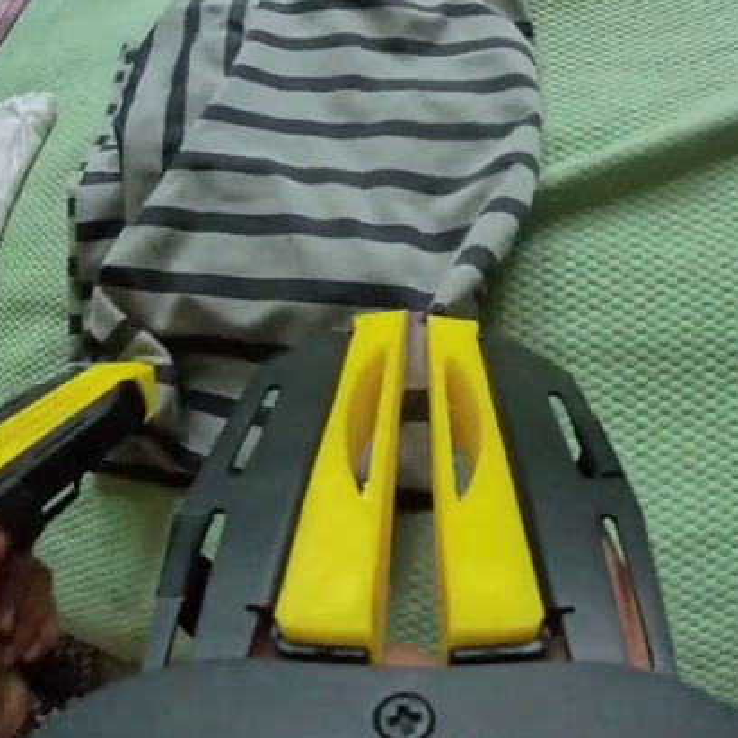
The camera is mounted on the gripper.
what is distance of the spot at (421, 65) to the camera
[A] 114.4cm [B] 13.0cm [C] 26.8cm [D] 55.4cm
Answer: C
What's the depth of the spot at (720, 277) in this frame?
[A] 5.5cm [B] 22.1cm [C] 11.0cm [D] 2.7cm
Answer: B
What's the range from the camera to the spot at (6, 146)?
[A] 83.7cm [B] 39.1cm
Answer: B
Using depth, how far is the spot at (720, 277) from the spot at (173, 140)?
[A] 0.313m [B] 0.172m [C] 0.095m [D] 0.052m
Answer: A
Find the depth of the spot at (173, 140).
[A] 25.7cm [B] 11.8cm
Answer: A
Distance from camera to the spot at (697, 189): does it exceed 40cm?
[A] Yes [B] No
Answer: B
